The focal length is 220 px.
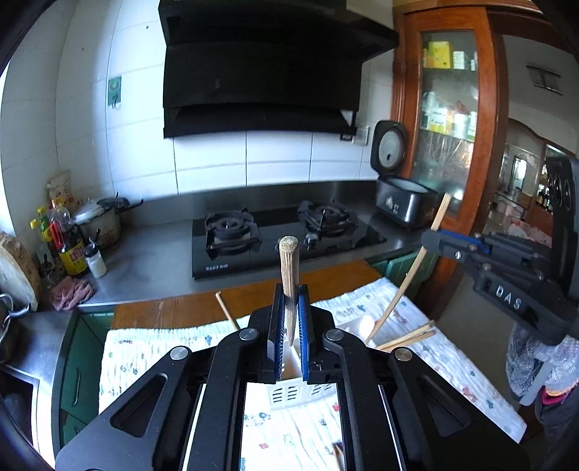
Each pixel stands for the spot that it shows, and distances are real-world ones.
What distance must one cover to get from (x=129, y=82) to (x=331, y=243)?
110.9cm

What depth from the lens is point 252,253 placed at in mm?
756

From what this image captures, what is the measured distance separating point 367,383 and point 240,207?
1.039 m

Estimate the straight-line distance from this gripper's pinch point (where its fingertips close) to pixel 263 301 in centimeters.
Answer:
43.9

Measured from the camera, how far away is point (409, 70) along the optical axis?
2.905ft

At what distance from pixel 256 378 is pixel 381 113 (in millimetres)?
1384

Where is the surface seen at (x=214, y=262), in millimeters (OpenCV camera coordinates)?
(-250, 92, 685)

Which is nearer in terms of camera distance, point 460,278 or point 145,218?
point 145,218

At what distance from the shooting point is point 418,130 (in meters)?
1.022

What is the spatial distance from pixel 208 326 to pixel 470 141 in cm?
127.4

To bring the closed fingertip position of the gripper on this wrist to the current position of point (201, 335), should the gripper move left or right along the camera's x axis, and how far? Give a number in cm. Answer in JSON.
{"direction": "left", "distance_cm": 19.9}

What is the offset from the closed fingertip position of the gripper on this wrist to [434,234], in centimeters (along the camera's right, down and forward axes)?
(11.7, -3.5, 2.7)

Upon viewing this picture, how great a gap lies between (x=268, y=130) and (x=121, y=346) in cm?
92.9

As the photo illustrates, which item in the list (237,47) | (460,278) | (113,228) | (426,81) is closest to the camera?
(237,47)

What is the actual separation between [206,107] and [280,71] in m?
0.339

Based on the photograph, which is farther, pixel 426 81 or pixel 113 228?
pixel 426 81

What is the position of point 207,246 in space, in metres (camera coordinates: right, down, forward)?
(-0.295, 0.042, 0.738)

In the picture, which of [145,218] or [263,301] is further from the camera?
[145,218]

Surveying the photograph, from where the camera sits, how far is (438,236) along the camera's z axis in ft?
0.503

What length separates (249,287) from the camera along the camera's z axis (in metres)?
0.586

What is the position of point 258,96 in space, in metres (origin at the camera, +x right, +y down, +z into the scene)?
(-0.135, -0.552, 0.768)

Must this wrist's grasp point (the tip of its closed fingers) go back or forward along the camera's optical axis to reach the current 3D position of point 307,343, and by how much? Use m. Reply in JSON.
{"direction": "back", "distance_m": 0.057}

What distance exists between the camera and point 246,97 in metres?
0.753

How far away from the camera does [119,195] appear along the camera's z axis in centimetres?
79.6

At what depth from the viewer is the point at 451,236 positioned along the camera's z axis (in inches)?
5.65

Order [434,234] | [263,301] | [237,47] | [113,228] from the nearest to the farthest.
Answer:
1. [434,234]
2. [263,301]
3. [237,47]
4. [113,228]

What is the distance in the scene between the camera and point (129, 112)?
652 millimetres
